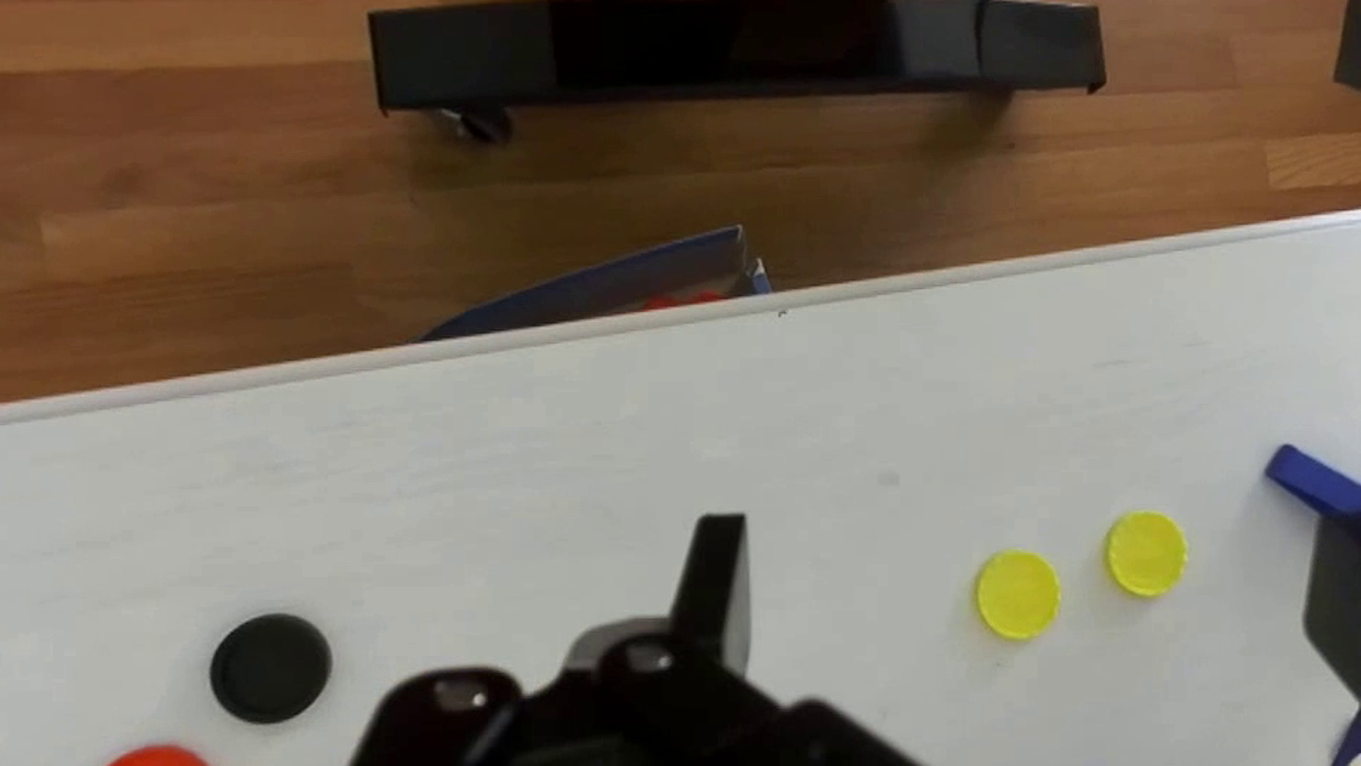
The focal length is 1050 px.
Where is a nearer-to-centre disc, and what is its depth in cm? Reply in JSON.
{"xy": [1018, 593], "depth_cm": 38.4}
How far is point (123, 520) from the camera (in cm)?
32.0
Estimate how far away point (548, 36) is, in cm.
83.6
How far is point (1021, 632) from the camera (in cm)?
38.4
